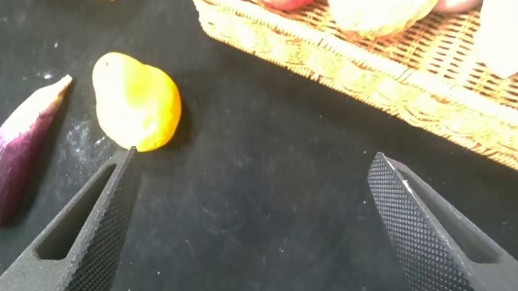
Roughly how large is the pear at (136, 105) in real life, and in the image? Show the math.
True span: about 7.0 cm
Edges: (93, 87), (178, 124)
Apparent span = sqrt((178 - 93)^2 + (124 - 87)^2) = 93 px
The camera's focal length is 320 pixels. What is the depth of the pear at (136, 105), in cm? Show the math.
Depth = focal length * true span / apparent span = 320 * 7.0 / 93 = 24.1 cm
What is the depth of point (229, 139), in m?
0.281
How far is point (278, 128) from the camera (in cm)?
27.2
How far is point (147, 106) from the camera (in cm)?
24.9
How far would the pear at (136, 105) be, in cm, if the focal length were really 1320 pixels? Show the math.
Depth = focal length * true span / apparent span = 1320 * 7.0 / 93 = 99.4 cm
